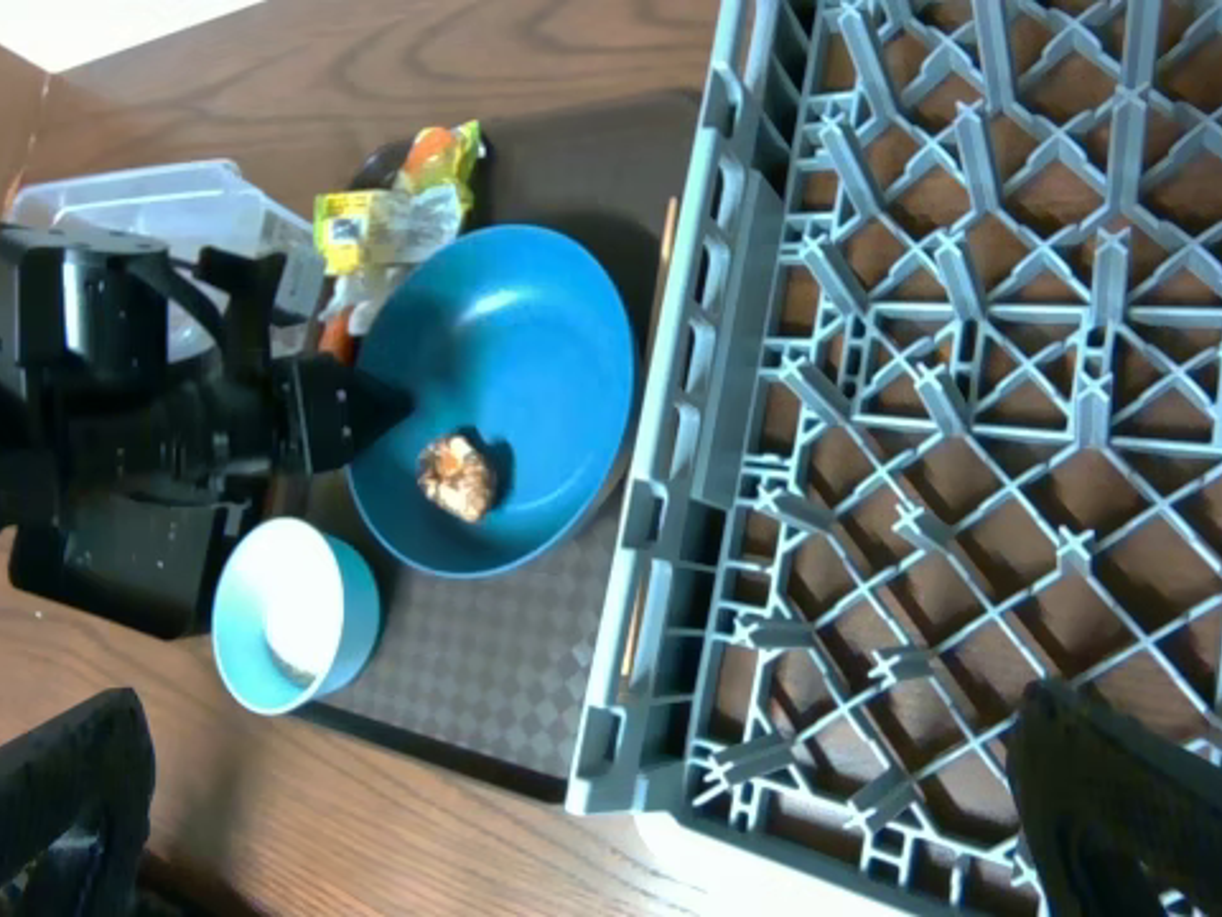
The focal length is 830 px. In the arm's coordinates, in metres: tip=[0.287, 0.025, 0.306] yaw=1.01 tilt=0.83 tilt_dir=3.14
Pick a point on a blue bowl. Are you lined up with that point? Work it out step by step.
Blue bowl: at (500, 340)
Going straight down, the gripper lands at: (951, 688)
Gap right in the picture ≈ -0.244 m
Gap up in the picture ≈ 0.206 m
Picture right, in the arm's axes = (cos(yaw), sin(yaw)) = (cos(1.01), sin(1.01)) = (0.532, 0.847)
Picture up, in the arm's axes = (-sin(yaw), cos(yaw)) = (-0.847, 0.532)
Move = gap right * picture right + gap up * picture up = -0.244 * (0.532, 0.847) + 0.206 * (-0.847, 0.532) = (-0.304, -0.097) m
Goal = tip + move = (0.287, 0.025) + (-0.304, -0.097) = (-0.017, -0.072) m
Distance to move = sqrt((-0.304)^2 + (-0.097)^2) = 0.319 m
Lined up (within 0.02 m)? 0.319 >= 0.02, so no
